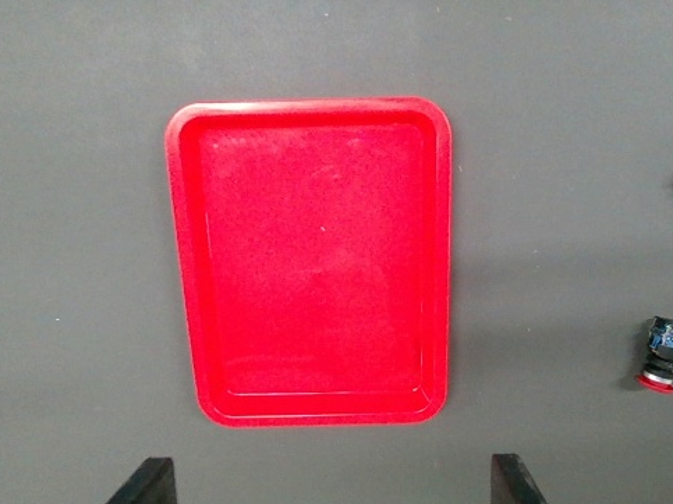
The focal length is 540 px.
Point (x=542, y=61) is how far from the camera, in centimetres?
50.8
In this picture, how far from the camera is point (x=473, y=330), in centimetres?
57.1
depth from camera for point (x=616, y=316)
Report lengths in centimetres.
56.0
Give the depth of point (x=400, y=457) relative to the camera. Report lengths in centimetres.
60.9
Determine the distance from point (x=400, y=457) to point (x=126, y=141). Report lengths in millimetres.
448
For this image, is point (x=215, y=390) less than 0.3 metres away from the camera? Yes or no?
No.
